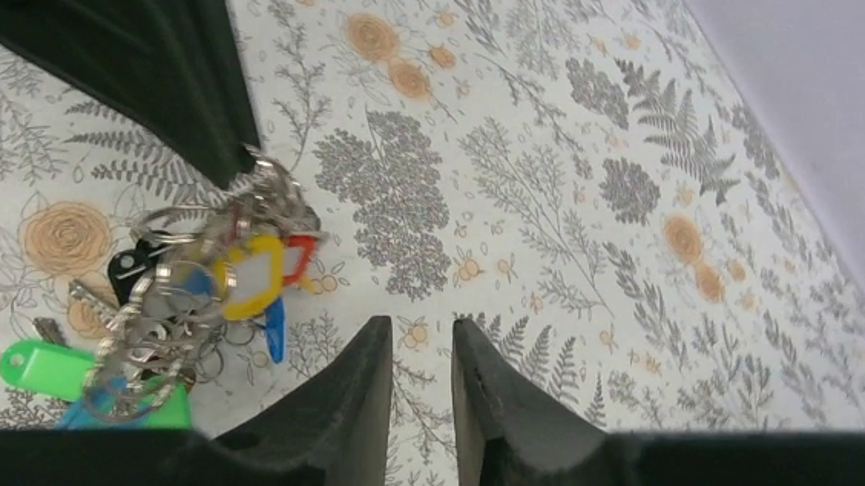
Q: Poking the green tag at (x=42, y=367) so it drifts away from the yellow-tagged key at (x=253, y=259): right or left side, as the camera sees it?
A: Right
Q: If you're looking at the green tag at (x=42, y=367) in the image and want to look at the yellow-tagged key at (x=253, y=259) next, which way do you shift your gaze, right or left?
A: Right
